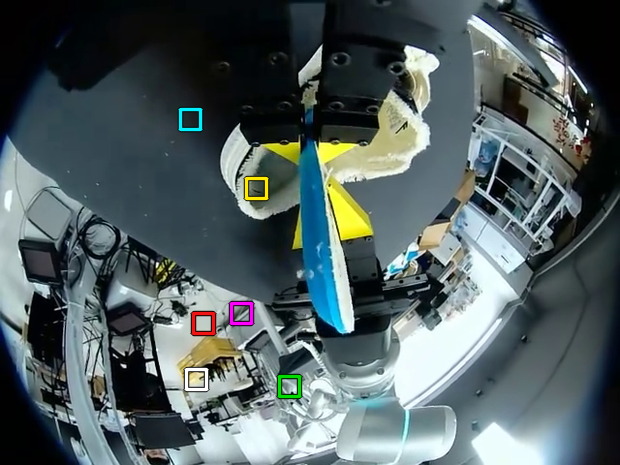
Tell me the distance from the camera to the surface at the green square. 1454mm
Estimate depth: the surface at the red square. 1557mm
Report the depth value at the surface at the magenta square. 1650mm
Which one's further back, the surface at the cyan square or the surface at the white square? The surface at the white square
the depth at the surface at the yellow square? 166mm
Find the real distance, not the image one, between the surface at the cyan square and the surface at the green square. 1933mm
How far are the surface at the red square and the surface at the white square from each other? 1057mm
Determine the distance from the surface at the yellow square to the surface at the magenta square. 1730mm
